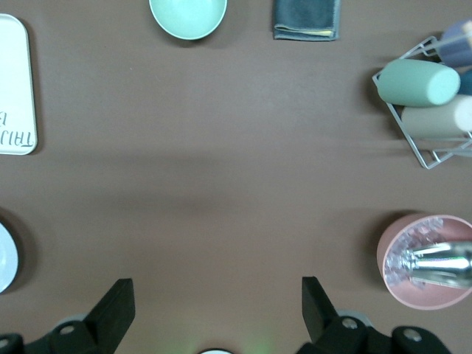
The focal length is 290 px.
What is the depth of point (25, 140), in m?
0.59
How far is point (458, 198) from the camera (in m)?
0.61
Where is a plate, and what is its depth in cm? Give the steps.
Location: (18, 138)
Edge pixels: (18, 20), (18, 154)
Apparent size = 154 - 20 = 134 px
Physical size ~ 26.0 cm
Distance from the camera = focal length * physical size / apparent size = 290 * 26.0 / 134 = 56.3 cm
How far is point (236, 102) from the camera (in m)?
0.57
